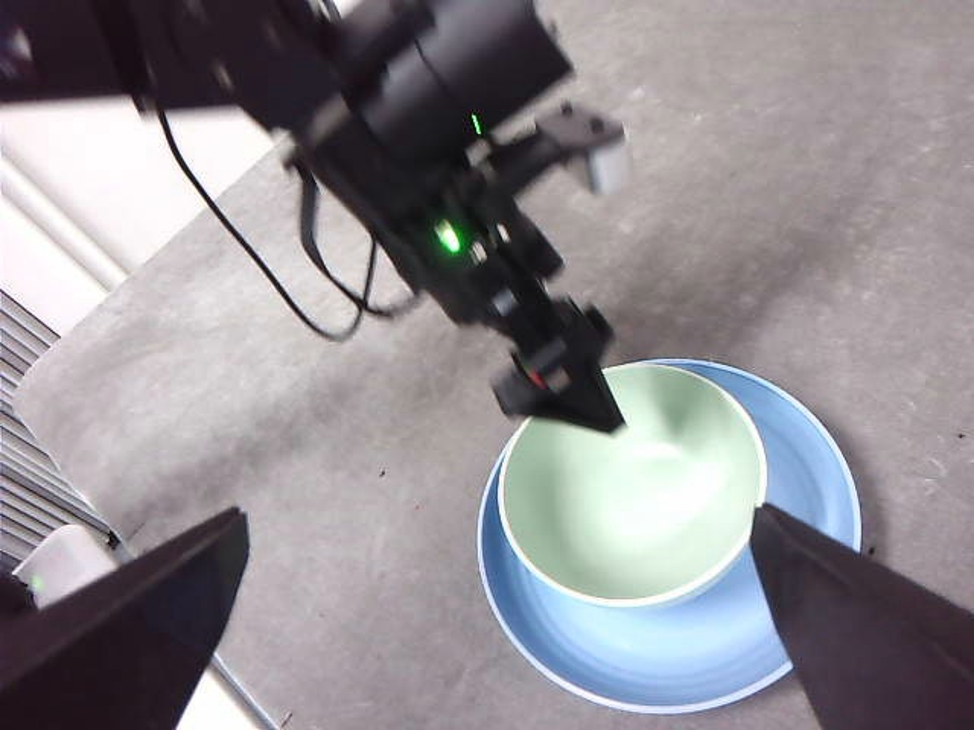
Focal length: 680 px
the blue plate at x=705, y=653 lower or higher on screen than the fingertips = Lower
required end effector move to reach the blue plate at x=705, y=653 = Right: 0.099 metres, then down: 0.179 metres, then forward: 0.155 metres
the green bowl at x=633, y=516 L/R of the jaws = Right
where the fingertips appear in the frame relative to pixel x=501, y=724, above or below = Above
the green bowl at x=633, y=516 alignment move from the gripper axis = Right: 0.076 metres, then down: 0.150 metres
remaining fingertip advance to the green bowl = 0.226 metres
